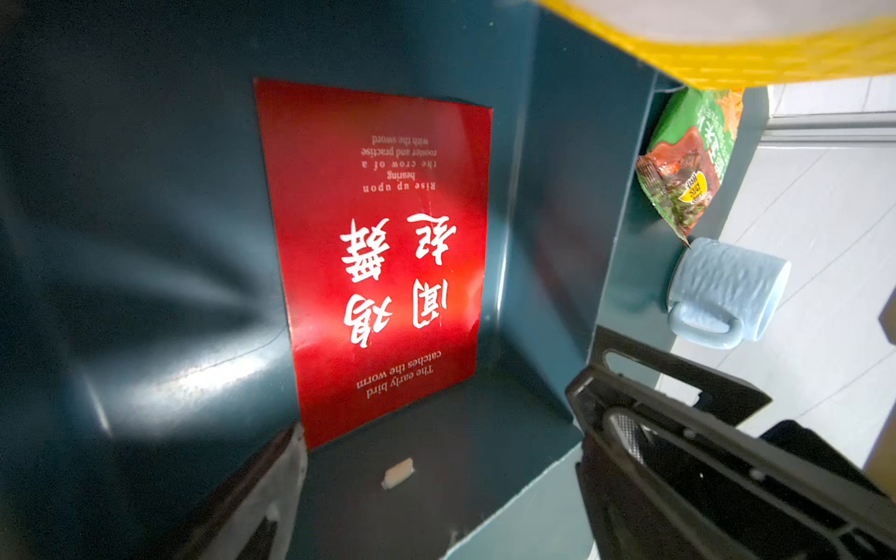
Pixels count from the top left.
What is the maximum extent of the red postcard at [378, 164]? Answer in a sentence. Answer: In real life, the red postcard at [378, 164] is about 0.135m long.
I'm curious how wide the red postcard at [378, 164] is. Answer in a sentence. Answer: The real-world width of the red postcard at [378, 164] is close to 0.095m.
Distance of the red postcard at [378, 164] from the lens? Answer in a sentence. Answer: The camera sees the red postcard at [378, 164] at a depth of 0.121m.
